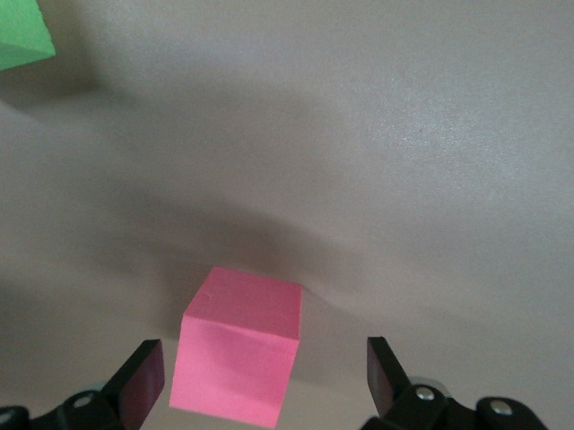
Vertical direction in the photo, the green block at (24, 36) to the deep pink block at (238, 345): down.
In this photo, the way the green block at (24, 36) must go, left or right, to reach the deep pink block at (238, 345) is right.
